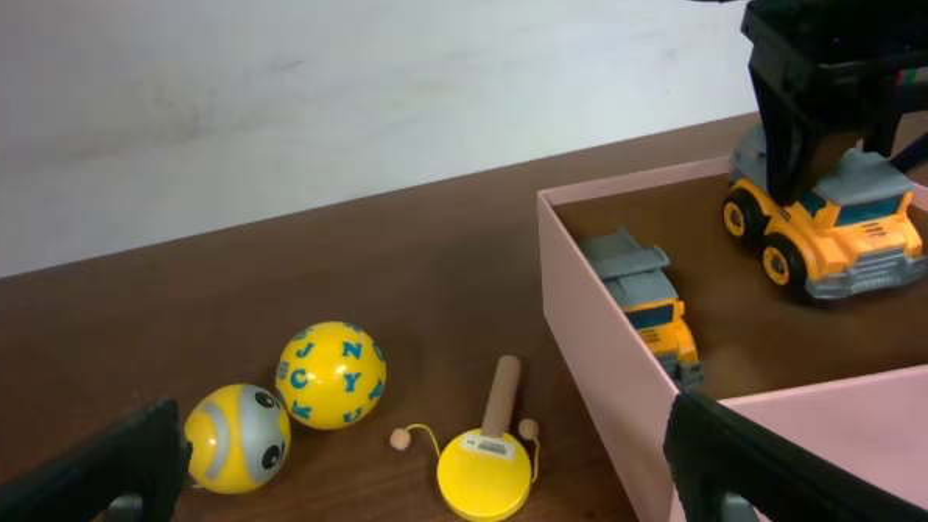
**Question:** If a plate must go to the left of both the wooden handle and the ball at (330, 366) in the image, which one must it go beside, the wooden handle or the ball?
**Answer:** the ball

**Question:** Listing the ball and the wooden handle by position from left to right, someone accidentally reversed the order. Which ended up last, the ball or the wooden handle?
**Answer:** the ball

